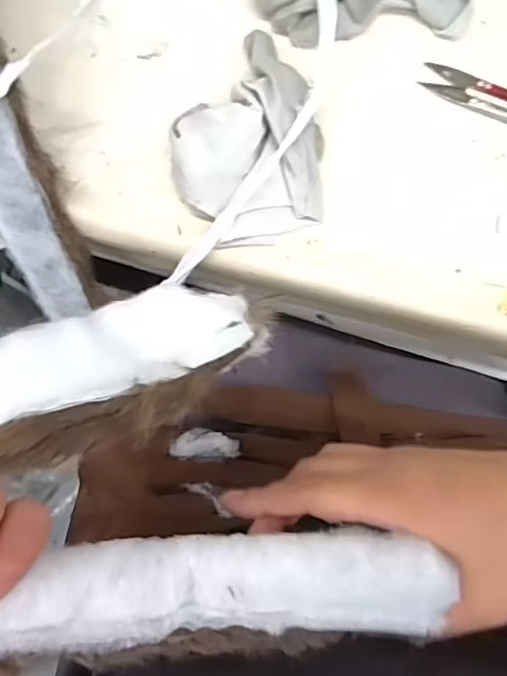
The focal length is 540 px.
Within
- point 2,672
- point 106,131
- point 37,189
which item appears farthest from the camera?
point 106,131

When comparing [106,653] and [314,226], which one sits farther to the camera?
[314,226]

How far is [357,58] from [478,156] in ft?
0.321

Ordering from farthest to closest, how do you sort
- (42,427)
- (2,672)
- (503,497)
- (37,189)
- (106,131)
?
(106,131) → (37,189) → (503,497) → (2,672) → (42,427)

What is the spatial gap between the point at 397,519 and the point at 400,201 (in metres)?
0.198

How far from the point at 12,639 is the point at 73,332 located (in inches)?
4.48

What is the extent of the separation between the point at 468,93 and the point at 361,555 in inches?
11.34

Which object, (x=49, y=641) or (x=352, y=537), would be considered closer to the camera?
(x=49, y=641)

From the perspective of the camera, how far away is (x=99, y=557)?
19.6cm

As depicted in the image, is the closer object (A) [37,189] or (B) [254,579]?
(B) [254,579]

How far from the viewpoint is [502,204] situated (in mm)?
335

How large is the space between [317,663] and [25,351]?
189mm

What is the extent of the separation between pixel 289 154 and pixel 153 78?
3.89 inches

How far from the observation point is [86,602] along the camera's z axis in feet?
0.624

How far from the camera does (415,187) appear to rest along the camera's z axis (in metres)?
0.336

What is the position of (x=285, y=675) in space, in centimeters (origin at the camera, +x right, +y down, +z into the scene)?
(1.4, 14.6, 23.0)

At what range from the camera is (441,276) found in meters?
0.325

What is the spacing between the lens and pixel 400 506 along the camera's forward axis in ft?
0.730

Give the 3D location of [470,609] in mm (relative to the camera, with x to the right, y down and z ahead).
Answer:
(83, 105, 205)

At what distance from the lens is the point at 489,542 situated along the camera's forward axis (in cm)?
20.5

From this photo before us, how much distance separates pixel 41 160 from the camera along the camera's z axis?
0.293 metres

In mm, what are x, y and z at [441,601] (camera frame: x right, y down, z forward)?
(73, 102, 206)

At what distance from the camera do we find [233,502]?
247 millimetres
